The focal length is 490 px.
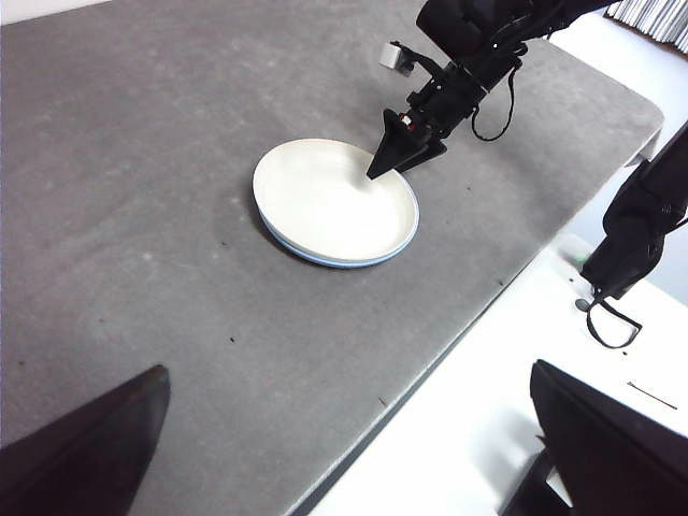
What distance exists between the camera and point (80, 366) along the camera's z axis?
44.0 centimetres

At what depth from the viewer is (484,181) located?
0.703 meters

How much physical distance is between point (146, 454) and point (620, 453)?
0.319 feet

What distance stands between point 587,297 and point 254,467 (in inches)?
16.91

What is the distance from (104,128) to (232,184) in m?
0.184

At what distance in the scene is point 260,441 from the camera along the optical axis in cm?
42.9

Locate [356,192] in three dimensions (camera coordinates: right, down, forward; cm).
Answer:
(0.5, -8.4, 62.5)

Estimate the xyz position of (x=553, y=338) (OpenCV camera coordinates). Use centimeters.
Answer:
(22.6, 9.0, 55.2)

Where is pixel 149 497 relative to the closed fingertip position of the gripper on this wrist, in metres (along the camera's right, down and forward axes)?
(-0.161, 0.160, 0.266)

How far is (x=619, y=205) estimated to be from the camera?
54.7 centimetres

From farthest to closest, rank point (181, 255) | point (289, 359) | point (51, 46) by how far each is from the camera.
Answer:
point (51, 46) → point (181, 255) → point (289, 359)

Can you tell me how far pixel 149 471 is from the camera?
0.399 meters

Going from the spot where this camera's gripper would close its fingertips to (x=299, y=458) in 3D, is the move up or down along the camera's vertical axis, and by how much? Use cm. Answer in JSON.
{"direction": "down", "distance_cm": 14.4}

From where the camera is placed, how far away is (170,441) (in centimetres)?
41.6

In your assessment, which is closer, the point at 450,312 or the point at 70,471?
the point at 70,471

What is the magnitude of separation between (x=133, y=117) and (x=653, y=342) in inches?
27.78

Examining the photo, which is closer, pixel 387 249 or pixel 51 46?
pixel 387 249

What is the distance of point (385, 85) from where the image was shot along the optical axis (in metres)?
0.808

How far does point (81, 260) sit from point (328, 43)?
565 millimetres

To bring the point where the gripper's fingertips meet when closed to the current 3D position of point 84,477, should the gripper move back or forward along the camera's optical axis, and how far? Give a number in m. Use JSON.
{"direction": "back", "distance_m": 0.034}

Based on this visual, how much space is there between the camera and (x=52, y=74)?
674mm

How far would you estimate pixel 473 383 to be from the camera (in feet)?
1.646

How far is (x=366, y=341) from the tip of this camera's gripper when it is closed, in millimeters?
388

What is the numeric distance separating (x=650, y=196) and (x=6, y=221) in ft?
2.235

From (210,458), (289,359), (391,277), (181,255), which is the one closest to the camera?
(210,458)

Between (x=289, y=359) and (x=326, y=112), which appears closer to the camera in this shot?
(x=289, y=359)

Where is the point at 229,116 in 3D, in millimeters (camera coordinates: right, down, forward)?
(-173, -200, 690)
